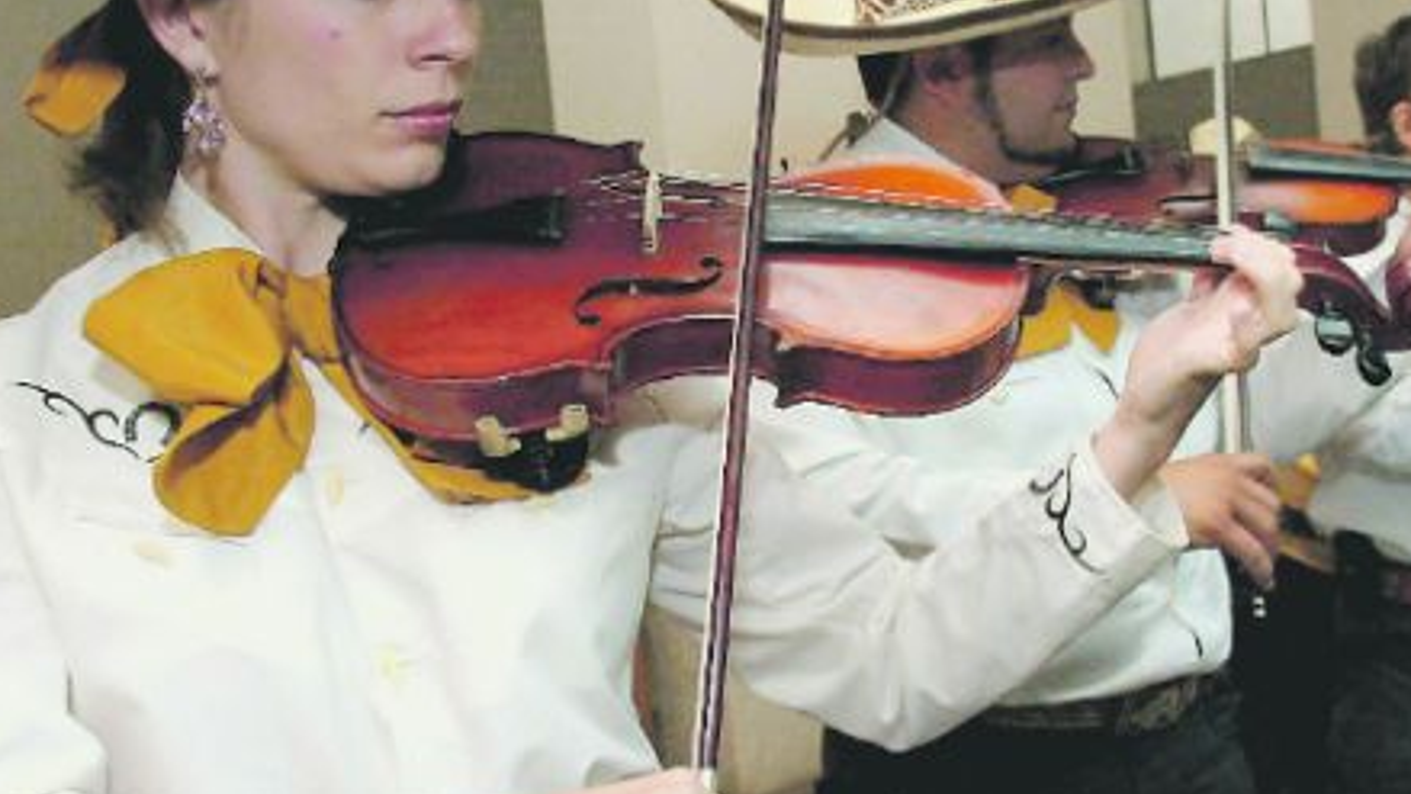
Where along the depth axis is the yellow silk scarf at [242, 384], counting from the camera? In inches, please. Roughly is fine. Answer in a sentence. The z-distance from the camera to the yellow silk scarf at [242, 384] is 35 inches.
